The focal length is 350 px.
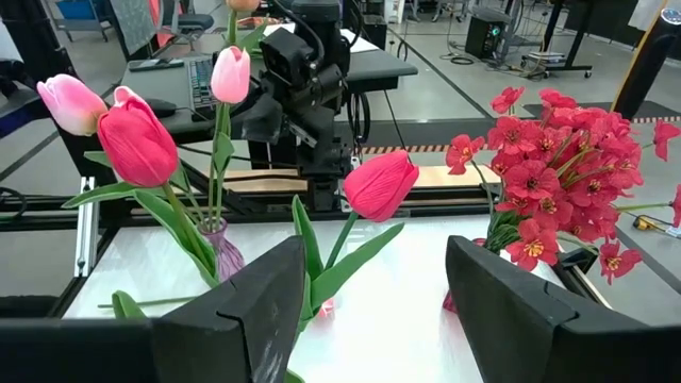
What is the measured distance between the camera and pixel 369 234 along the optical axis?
0.602 m

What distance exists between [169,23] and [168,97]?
137.91 inches

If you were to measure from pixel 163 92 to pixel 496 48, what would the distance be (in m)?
4.623

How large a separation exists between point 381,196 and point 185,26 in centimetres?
433.8

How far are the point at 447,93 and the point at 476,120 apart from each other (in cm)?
68.3

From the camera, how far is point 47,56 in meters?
0.427

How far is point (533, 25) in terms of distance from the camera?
4557mm

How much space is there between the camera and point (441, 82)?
12.492 ft

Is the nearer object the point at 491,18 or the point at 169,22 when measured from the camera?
the point at 169,22

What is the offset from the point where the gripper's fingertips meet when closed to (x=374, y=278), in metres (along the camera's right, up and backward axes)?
(0.033, -0.111, -0.415)

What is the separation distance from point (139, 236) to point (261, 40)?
1.351ft

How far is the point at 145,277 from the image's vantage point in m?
0.511

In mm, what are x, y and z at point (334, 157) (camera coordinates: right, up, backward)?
(-17, 57, -556)

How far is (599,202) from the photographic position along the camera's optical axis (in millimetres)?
257

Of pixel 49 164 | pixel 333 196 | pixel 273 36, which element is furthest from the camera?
pixel 49 164

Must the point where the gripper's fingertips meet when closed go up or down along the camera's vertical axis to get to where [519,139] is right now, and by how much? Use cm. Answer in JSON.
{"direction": "up", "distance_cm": 5.9}

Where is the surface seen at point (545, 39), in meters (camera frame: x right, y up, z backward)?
(2.409, 1.854, -4.094)

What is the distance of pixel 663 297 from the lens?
4.979 feet

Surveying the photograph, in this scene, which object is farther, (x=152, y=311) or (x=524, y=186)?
(x=152, y=311)

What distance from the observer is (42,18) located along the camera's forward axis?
414 mm

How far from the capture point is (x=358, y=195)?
19.2cm

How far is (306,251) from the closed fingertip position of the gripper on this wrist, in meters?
0.126

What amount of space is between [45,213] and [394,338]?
65.0 centimetres

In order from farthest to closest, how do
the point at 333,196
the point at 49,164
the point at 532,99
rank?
the point at 532,99, the point at 49,164, the point at 333,196

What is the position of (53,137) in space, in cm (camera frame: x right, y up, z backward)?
(-225.6, 43.1, -261.9)

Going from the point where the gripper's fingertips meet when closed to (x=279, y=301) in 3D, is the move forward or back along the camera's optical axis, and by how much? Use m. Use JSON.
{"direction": "back", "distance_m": 0.034}

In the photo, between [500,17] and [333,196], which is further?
[500,17]
